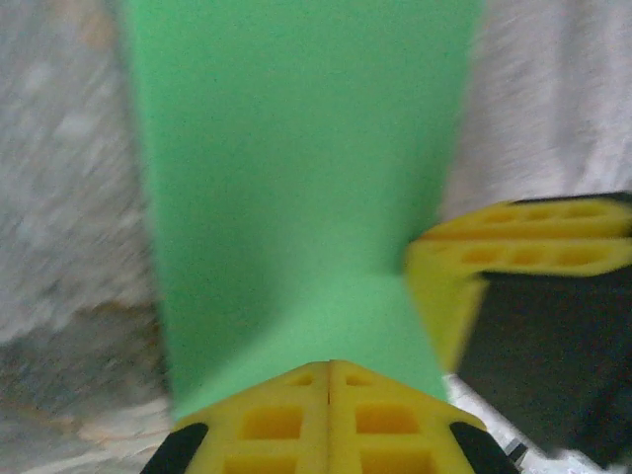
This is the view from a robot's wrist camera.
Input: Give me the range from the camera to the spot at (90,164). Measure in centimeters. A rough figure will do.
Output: 6 cm
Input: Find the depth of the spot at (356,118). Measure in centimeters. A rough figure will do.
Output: 10 cm
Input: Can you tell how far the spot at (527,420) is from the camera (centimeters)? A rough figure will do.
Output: 11 cm
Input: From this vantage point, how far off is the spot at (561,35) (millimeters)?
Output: 149 mm
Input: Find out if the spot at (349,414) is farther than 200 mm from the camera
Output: no
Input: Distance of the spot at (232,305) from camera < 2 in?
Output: no
